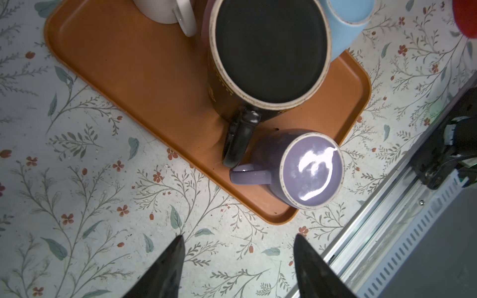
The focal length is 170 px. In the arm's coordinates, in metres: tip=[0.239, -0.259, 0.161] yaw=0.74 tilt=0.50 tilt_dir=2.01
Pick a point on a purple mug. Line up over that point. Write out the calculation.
Purple mug: at (312, 168)
Spot straight below the gripper: (221, 190)
Error right in the picture ≈ 0.087 m
Error up in the picture ≈ 0.033 m
Picture right, in the arm's axes = (cos(yaw), sin(yaw)) = (cos(0.74), sin(0.74)) = (0.738, 0.674)
Picture up, in the arm's axes = (-sin(yaw), cos(yaw)) = (-0.674, 0.738)
Move = error right × picture right + error up × picture up = 0.087 × (0.738, 0.674) + 0.033 × (-0.674, 0.738) = (0.042, 0.083) m
Target = tip + move = (0.239, -0.259) + (0.042, 0.083) = (0.281, -0.176) m
Distance to move = √(0.042² + 0.083²) = 0.093 m
Lined up to begin with (within 0.02 m)? 0.093 ≥ 0.02, so no
